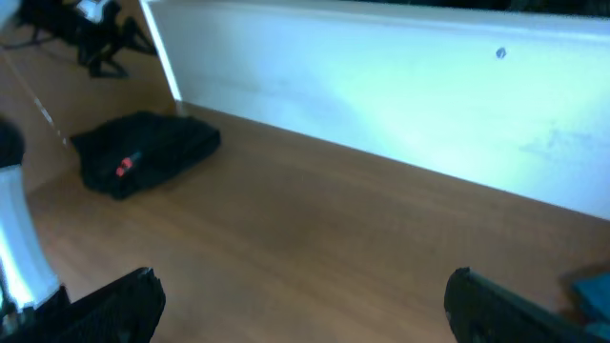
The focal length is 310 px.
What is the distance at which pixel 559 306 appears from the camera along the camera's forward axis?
1.809 ft

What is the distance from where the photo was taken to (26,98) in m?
0.835

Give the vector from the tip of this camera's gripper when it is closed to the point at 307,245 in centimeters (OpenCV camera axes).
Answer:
(1.2, 13.0, 58.7)

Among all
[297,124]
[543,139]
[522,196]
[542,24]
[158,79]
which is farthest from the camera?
[158,79]

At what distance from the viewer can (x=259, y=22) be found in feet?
2.809

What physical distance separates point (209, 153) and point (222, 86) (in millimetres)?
277

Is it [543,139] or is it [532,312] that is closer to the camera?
[532,312]

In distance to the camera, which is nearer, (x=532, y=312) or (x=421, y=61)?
(x=532, y=312)

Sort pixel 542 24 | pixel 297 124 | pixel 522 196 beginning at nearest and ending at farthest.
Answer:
1. pixel 542 24
2. pixel 522 196
3. pixel 297 124

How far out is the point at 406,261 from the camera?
25.11 inches

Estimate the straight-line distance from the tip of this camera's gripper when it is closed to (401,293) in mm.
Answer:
562

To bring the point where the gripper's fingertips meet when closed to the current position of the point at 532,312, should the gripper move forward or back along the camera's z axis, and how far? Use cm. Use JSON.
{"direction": "back", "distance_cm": 3.1}

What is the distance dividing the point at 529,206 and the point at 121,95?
1.262 metres

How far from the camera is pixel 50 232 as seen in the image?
750 mm

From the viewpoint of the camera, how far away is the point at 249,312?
0.573 m

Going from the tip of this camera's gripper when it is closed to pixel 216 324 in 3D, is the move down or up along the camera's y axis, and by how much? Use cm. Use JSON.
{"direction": "down", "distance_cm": 24.6}

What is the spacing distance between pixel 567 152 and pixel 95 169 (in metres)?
1.111

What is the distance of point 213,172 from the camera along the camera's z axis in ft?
2.914

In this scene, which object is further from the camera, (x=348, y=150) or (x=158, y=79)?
(x=158, y=79)

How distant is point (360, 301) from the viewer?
57.7cm

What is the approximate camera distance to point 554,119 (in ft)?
2.093

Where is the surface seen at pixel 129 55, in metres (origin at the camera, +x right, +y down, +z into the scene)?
(-0.593, -0.393, 1.051)

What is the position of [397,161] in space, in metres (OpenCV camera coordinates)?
(0.273, -0.025, 0.883)

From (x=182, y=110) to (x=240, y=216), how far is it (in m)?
0.625

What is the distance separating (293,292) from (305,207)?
0.224 meters

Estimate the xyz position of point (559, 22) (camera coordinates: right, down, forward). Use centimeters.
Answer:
(46.9, -26.9, 55.8)

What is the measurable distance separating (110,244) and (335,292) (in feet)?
1.727
